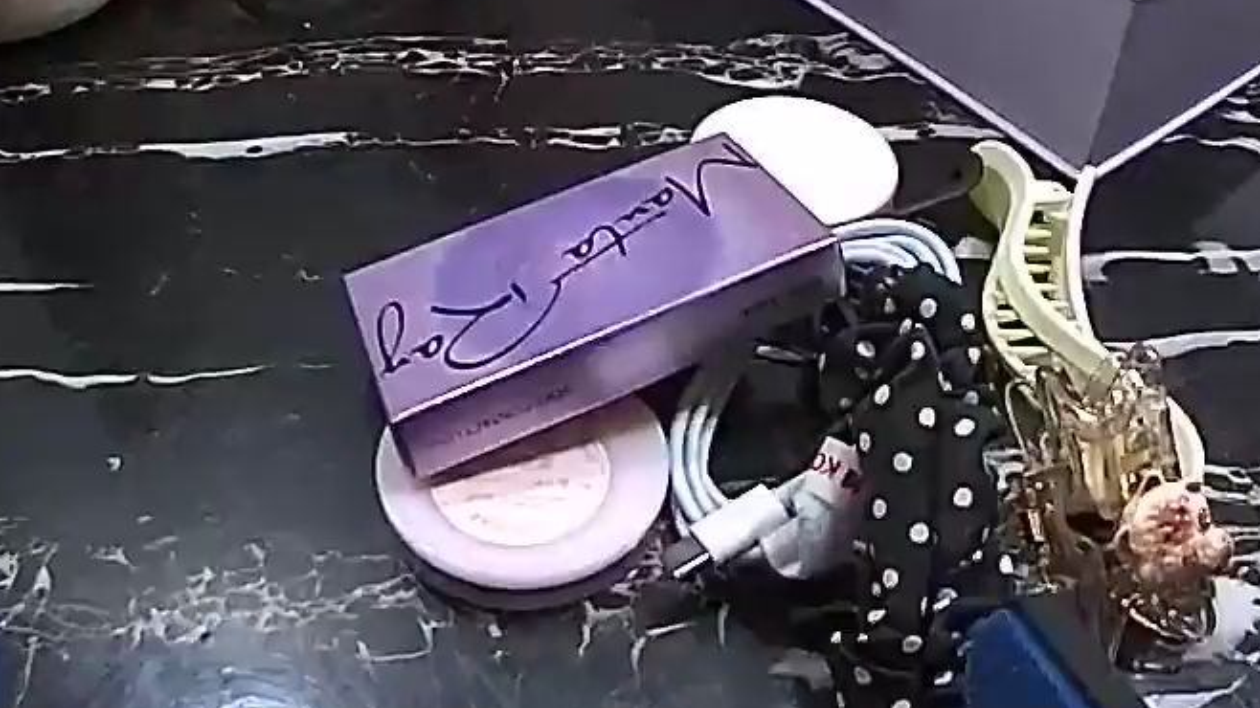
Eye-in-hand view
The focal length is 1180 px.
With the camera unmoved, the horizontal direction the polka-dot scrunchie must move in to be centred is left.
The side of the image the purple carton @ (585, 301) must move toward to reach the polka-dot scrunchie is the right.
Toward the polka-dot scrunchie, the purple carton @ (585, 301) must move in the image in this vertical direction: down.
